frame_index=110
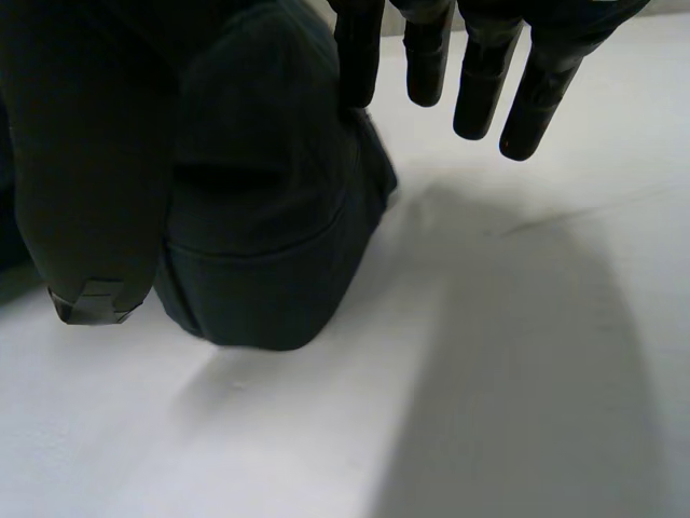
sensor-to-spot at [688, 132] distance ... 9 inches
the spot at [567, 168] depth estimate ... 8 inches
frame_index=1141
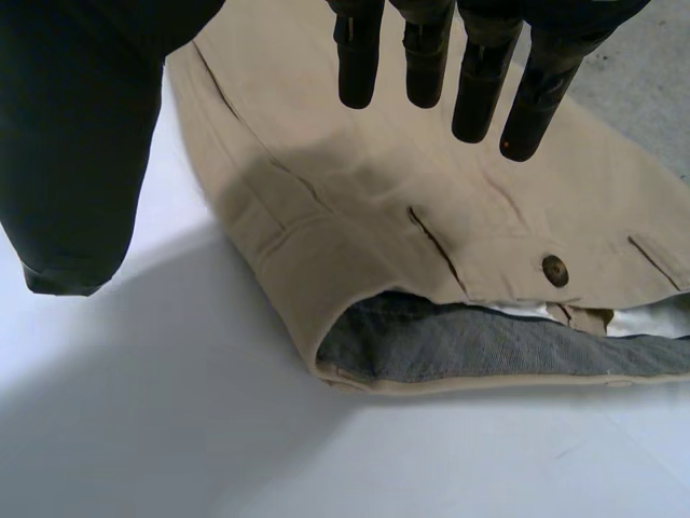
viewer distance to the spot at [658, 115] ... 22 inches
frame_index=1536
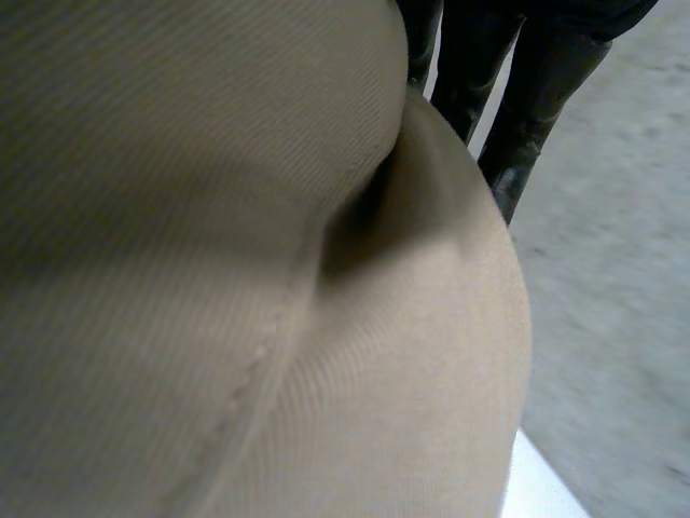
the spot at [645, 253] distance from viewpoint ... 20 inches
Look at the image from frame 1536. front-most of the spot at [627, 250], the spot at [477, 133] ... the spot at [627, 250]
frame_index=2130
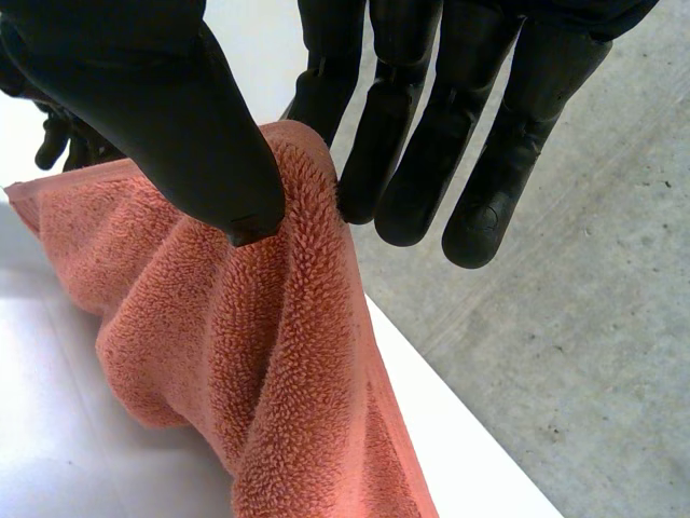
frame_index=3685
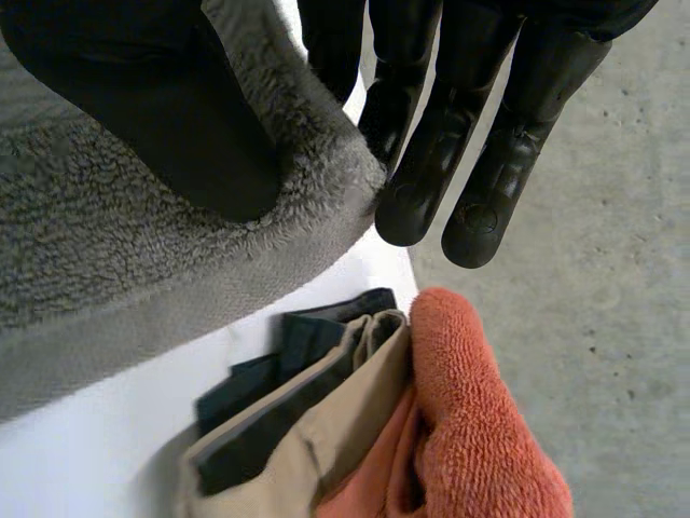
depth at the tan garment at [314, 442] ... 7 inches
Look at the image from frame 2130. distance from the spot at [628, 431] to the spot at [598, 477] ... 3 inches
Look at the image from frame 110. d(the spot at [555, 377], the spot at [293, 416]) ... 3 inches
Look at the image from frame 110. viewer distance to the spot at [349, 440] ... 4 inches
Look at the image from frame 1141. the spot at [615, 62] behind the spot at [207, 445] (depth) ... 12 inches
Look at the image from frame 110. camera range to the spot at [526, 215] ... 7 inches
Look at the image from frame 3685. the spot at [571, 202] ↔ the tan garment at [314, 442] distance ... 18 inches
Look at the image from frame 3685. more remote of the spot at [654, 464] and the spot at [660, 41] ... the spot at [654, 464]
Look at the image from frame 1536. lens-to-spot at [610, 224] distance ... 20 inches
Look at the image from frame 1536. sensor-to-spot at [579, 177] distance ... 21 inches
